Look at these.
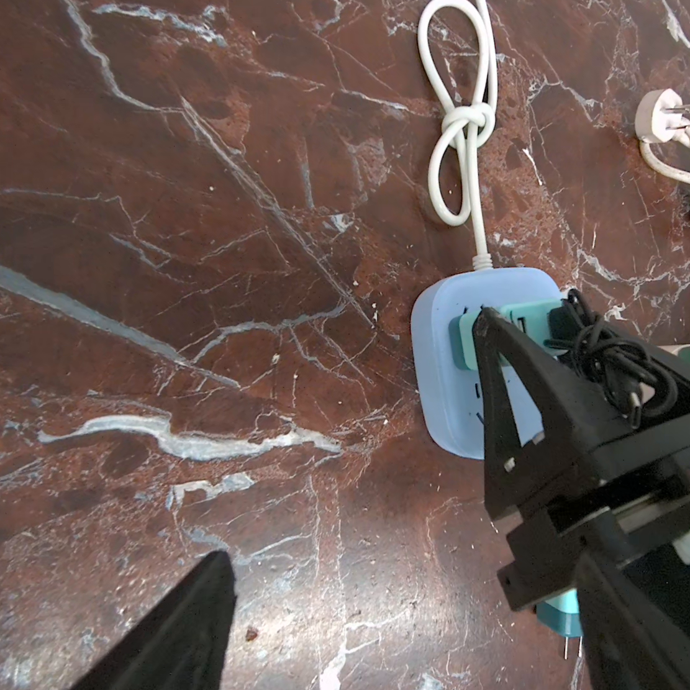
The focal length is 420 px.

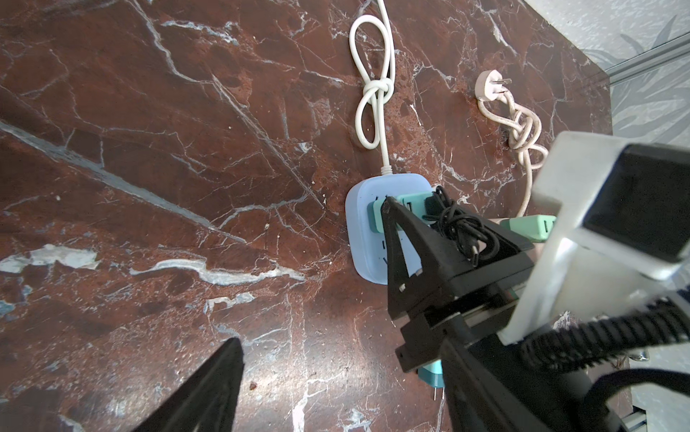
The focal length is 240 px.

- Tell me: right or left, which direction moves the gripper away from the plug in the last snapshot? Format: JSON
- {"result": "left"}
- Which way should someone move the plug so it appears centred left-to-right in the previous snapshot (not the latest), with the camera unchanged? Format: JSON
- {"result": "left"}
